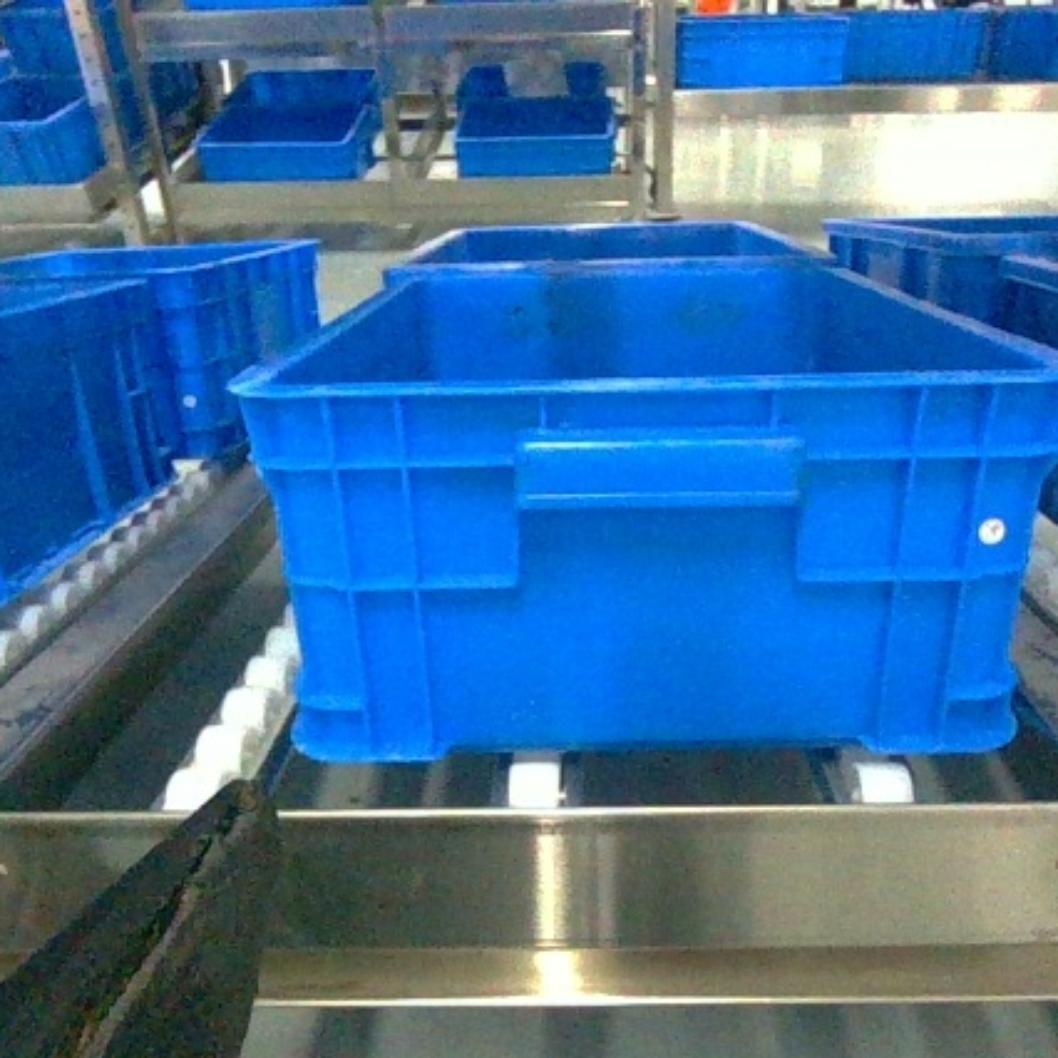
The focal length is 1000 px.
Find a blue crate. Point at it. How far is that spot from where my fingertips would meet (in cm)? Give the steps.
Where the fingertips would meet: pixel (660, 842), depth ≈ 10.1 cm
Blue crate: pixel (656, 502), depth ≈ 35.6 cm
Forward = object depth - fingertip depth = 35.6 - 10.1 = 25.5 cm
Right of the fingertips ≈ 2.1 cm
Down from the fingertips ≈ -6.4 cm
Total distance = √(forward² + right² + down²) = √(25.5² + 2.1² + (-6.4)²) = 26.4 cm
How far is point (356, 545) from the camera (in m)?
0.389
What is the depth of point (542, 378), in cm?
76.8
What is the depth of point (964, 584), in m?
0.383
